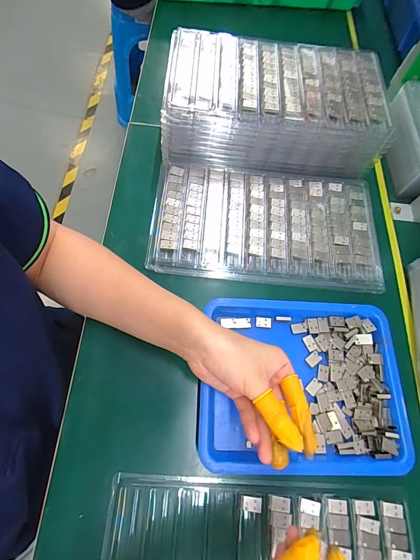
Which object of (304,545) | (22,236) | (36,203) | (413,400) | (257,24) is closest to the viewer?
(304,545)

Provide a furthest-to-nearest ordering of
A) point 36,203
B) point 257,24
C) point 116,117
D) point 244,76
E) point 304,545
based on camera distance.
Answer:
point 116,117
point 257,24
point 244,76
point 36,203
point 304,545

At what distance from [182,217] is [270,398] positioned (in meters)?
0.247

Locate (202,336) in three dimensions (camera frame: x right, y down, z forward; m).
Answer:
(-0.007, 0.051, 0.266)

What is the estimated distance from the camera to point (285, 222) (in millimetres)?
398

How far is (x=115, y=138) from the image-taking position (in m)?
1.426

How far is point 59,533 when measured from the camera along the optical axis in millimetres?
274

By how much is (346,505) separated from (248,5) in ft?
2.734

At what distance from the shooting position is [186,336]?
0.888 feet

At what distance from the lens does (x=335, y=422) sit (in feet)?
1.045

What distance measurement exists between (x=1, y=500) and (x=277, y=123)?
448 mm

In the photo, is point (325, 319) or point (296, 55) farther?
point (296, 55)

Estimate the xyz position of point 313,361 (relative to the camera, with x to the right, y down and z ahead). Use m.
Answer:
(0.119, 0.093, 0.341)

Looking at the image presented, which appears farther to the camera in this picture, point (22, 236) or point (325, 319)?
point (325, 319)

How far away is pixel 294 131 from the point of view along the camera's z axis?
37.5cm

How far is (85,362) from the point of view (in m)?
0.327

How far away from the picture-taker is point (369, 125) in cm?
38.4

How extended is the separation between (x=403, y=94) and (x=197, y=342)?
0.493 metres

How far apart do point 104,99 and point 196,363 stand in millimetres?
1602

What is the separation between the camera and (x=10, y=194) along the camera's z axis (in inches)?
9.75

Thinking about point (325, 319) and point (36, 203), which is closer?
point (36, 203)

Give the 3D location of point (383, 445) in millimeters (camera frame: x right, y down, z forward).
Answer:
(177, 169, 304)

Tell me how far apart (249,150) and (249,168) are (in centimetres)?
2.8
